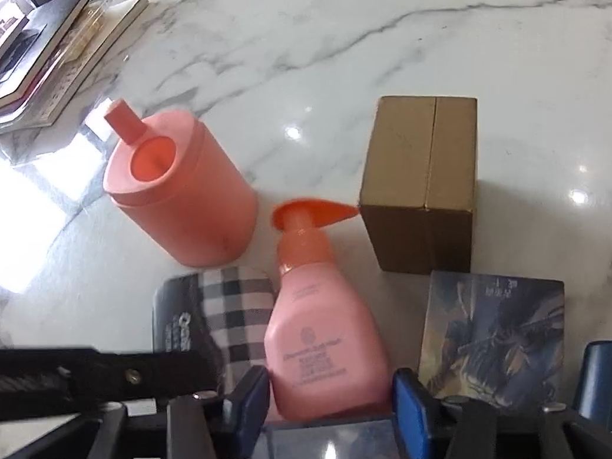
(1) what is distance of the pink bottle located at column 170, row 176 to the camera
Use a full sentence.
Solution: The scene depth at the pink bottle located at column 170, row 176 is 0.178 m.
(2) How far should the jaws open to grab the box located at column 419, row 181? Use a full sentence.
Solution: The real width of the box located at column 419, row 181 is roughly 0.042 m.
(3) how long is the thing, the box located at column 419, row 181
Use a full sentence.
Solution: At its longest, the box located at column 419, row 181 measures roughly 0.078 m.
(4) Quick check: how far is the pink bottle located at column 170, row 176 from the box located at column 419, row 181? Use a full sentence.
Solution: Going straight from the pink bottle located at column 170, row 176 to the box located at column 419, row 181 covers 0.104 m.
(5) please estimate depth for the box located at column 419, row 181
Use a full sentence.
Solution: The box located at column 419, row 181 has a depth from the camera of 0.158 m.
